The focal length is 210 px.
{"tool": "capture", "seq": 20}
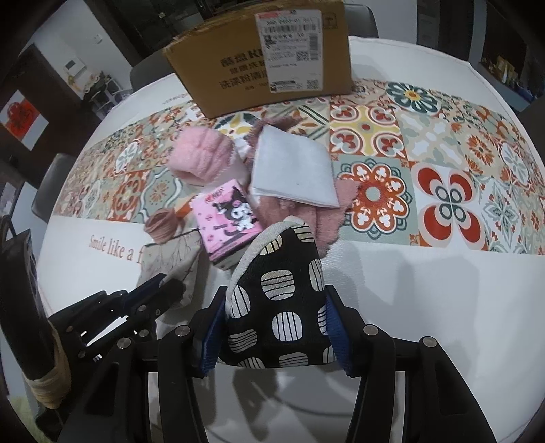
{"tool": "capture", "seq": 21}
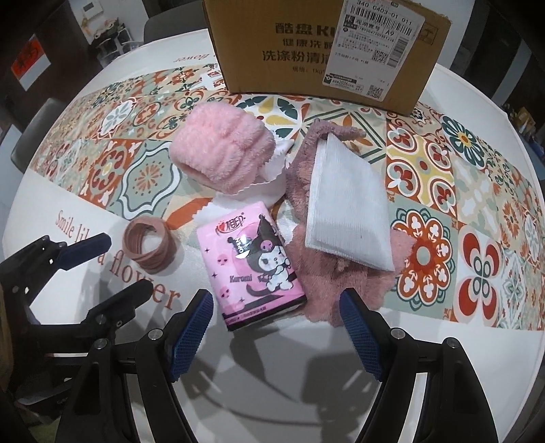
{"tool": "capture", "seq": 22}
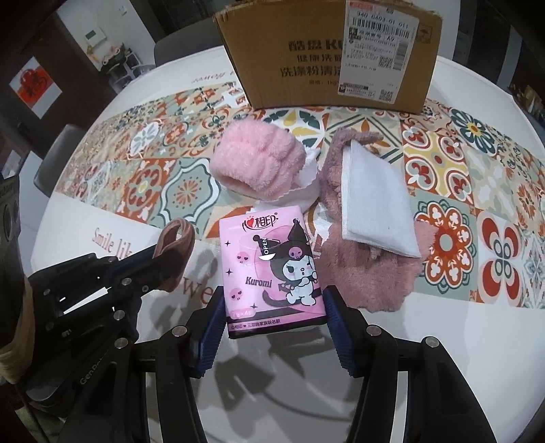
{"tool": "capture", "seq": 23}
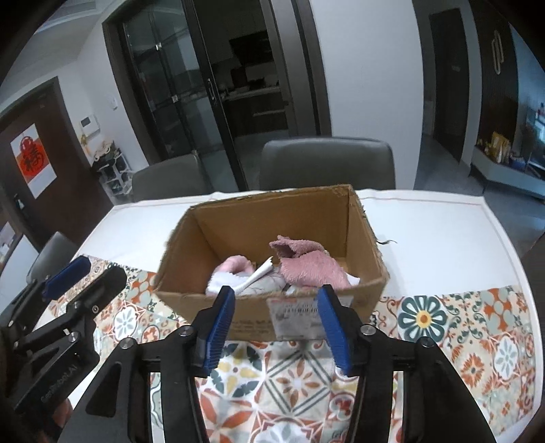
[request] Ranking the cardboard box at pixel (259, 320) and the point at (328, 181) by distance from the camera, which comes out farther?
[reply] point at (328, 181)
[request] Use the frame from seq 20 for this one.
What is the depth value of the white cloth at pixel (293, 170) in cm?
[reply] 17.7
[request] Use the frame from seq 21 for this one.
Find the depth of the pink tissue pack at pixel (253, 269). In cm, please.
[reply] 11.9
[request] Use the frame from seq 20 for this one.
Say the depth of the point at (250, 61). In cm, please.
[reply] 19.6
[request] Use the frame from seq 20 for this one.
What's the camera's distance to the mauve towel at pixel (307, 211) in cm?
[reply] 17.9
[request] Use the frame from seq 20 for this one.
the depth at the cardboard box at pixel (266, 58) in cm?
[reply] 19.4
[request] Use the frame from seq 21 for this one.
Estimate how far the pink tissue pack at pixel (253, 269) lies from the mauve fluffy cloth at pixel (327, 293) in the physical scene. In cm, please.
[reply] 5.5
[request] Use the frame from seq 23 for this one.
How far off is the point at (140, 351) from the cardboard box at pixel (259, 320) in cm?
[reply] 15.7
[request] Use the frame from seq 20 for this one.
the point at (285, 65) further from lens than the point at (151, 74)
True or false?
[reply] false
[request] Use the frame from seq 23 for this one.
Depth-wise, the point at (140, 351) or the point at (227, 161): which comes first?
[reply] point at (140, 351)
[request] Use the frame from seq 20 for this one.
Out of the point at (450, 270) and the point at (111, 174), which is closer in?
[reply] point at (450, 270)
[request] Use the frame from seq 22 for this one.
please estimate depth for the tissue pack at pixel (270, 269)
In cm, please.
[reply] 10.4
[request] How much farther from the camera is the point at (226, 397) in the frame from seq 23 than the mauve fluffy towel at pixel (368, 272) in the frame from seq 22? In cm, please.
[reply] 7.5
